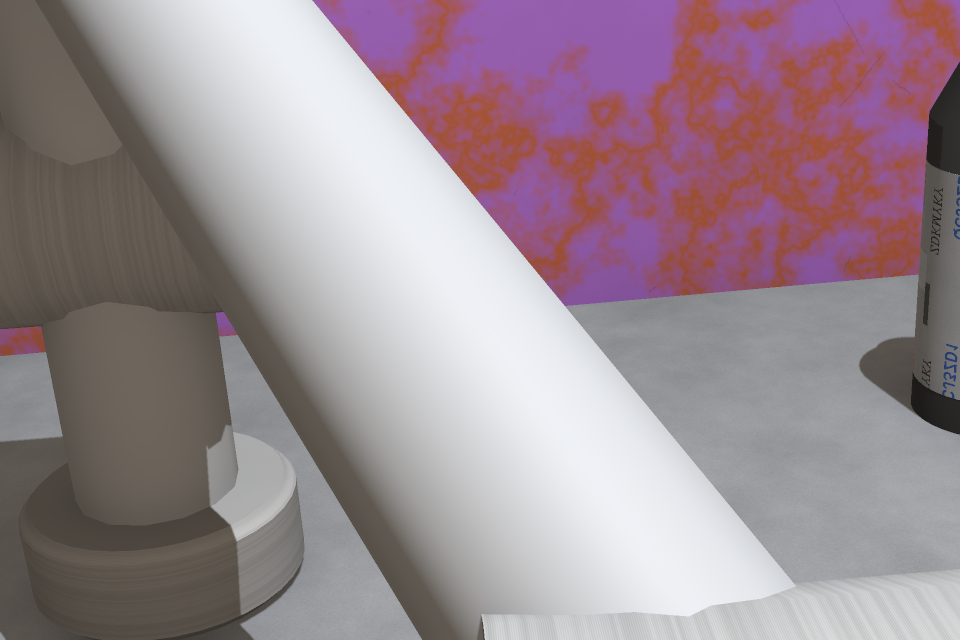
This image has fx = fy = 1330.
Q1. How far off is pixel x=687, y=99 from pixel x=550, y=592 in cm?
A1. 49

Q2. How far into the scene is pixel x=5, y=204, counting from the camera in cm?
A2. 39

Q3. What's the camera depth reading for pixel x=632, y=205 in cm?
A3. 67

